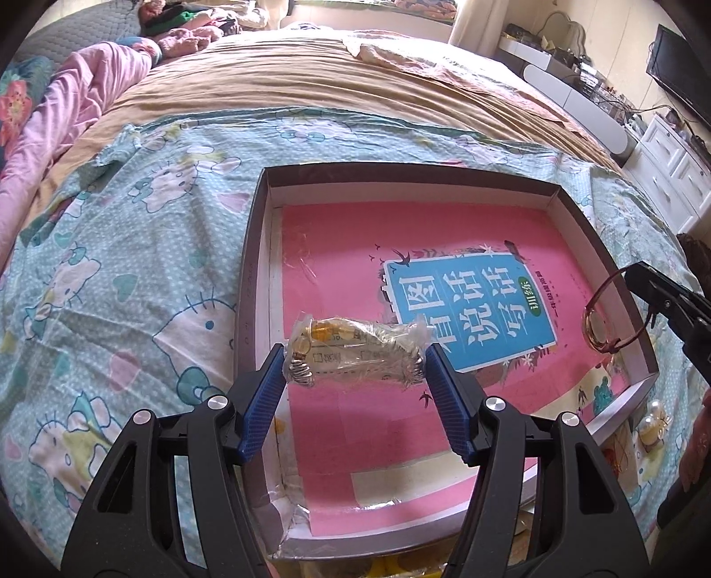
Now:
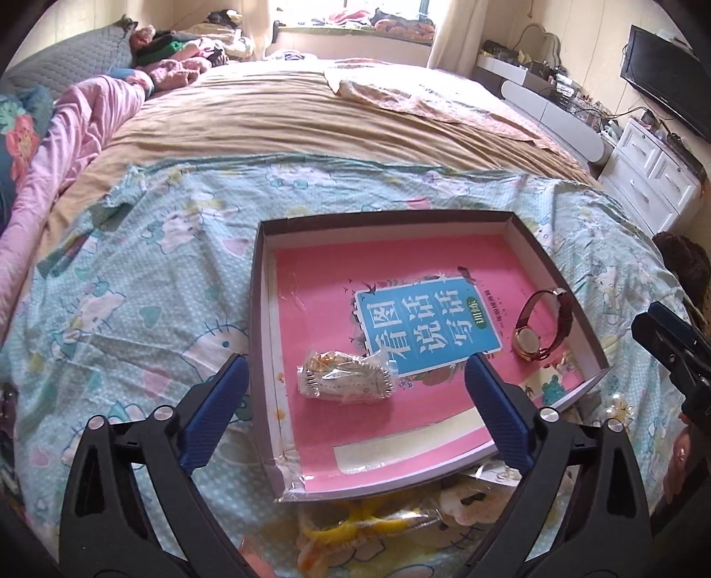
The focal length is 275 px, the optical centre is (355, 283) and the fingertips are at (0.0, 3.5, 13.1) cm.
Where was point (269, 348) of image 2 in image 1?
[267, 332]
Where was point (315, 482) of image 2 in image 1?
[324, 520]
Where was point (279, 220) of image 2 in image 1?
[289, 167]
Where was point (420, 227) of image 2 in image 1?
[459, 190]
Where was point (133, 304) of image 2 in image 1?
[107, 273]
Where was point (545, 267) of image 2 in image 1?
[595, 250]
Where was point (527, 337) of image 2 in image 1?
[597, 324]
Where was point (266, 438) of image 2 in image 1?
[257, 465]
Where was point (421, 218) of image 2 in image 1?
[461, 179]
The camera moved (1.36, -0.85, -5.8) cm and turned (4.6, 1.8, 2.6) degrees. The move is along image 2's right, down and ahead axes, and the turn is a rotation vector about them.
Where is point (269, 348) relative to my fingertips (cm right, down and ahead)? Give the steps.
Same point in image 1: (267, 332)
Lens distortion: too large to triangulate
Depth by eye ≈ 20.2 cm
Right of the camera ≈ -6.6 cm
Down from the camera ≈ 5.1 cm
From the fingertips = (right, down, depth) - fingertips = (-6.6, 5.1, 20.2) - (0.0, 3.5, 13.1) = (-6.6, 1.6, 7.1) cm
Between the fingers? no
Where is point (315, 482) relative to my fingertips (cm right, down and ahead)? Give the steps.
Same point in image 1: (324, 520)
Lens distortion: too large to triangulate
Depth by eye ≈ 14.3 cm
Right of the camera ≈ -2.6 cm
Down from the camera ≈ 13.0 cm
From the fingertips = (right, down, depth) - fingertips = (-2.6, 13.0, 14.3) - (0.0, 3.5, 13.1) = (-2.6, 9.5, 1.2) cm
Between the fingers? no
